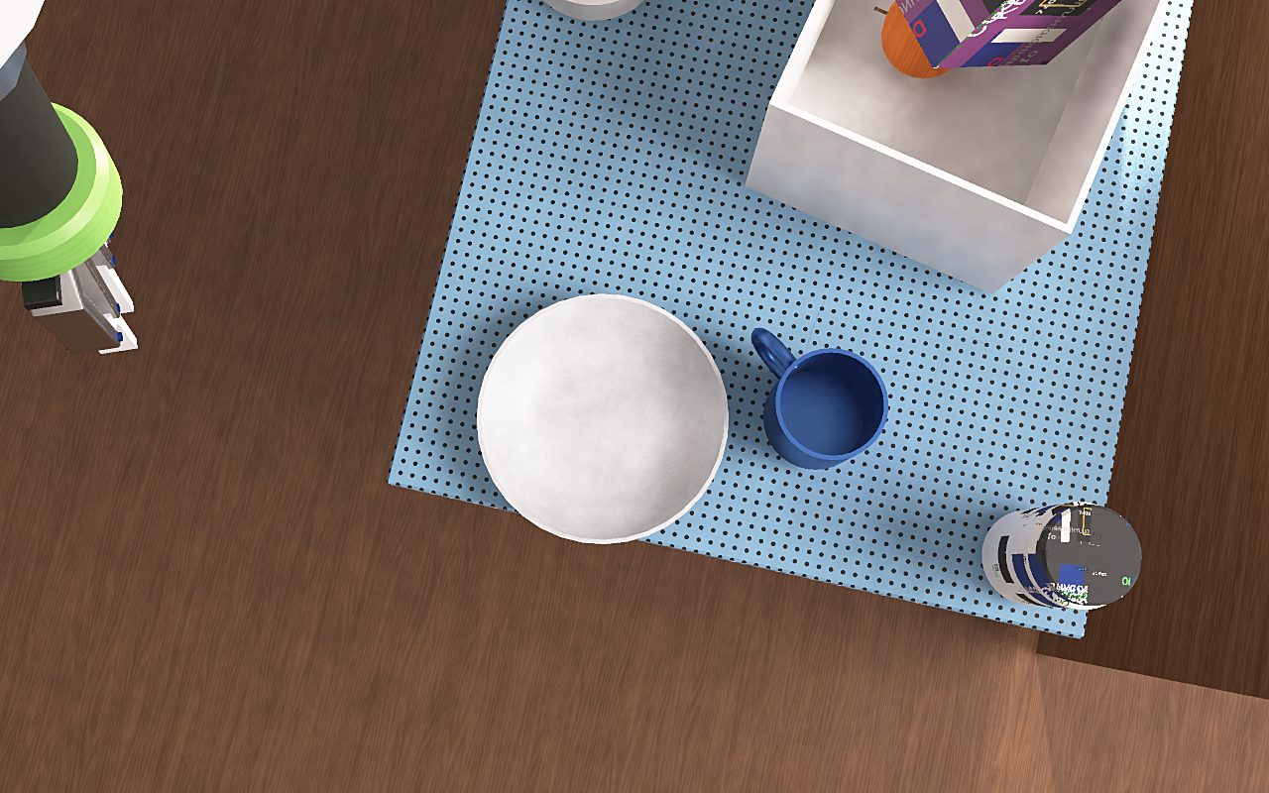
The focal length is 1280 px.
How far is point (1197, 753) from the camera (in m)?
1.695
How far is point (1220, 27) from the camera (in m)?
1.545
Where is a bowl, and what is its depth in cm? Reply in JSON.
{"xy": [602, 418], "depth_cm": 92.9}
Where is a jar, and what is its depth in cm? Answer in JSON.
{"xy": [1062, 556], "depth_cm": 78.9}
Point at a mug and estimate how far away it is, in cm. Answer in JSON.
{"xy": [820, 403], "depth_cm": 93.1}
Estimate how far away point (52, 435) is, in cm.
174.7
